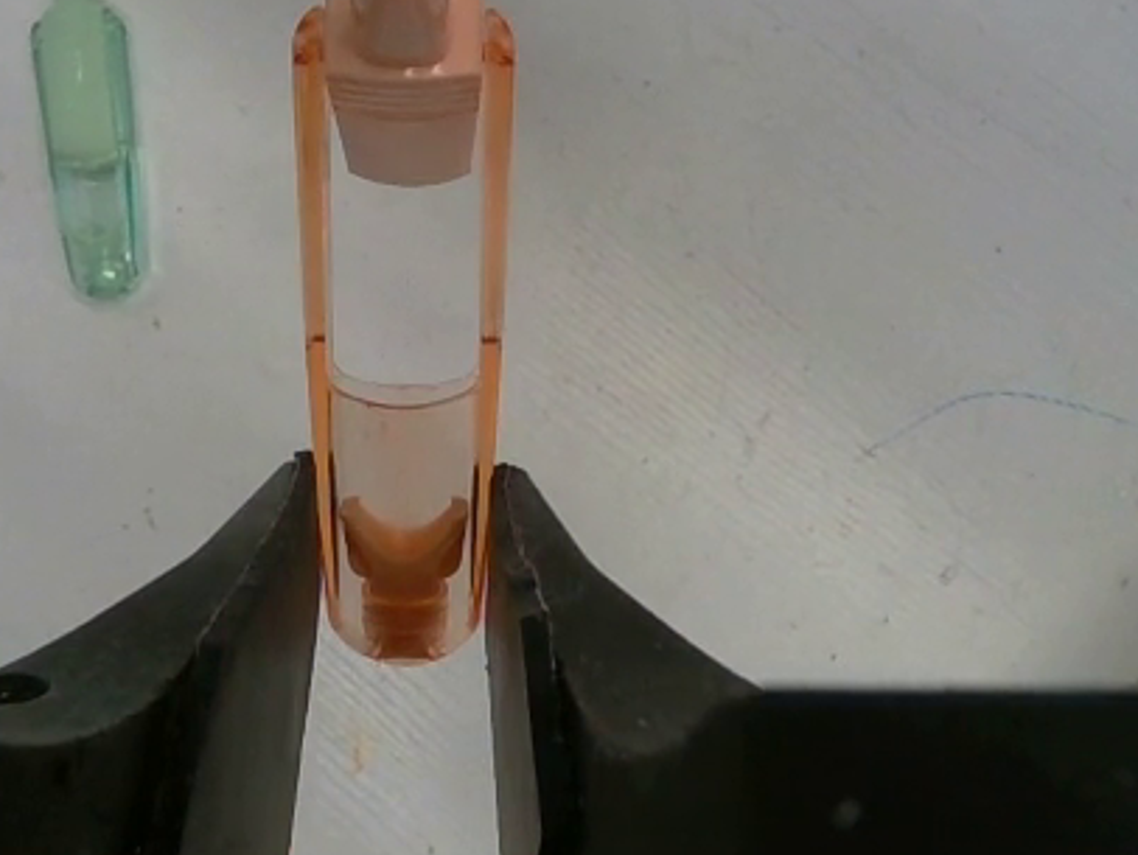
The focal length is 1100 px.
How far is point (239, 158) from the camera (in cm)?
32.3
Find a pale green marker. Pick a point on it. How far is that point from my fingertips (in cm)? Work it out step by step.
Where the fingertips would meet: at (405, 492), depth ≈ 14.9 cm
Pale green marker: at (79, 37), depth ≈ 31.6 cm
Forward = object depth - fingertip depth = 31.6 - 14.9 = 16.7 cm
Right of the fingertips ≈ -10.1 cm
Down from the fingertips ≈ -11.2 cm
Straight-line distance = √(forward² + right² + down²) = √(16.7² + (-10.1)² + (-11.2)²) = 22.5 cm
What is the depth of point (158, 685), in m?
0.076
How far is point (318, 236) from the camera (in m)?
0.132
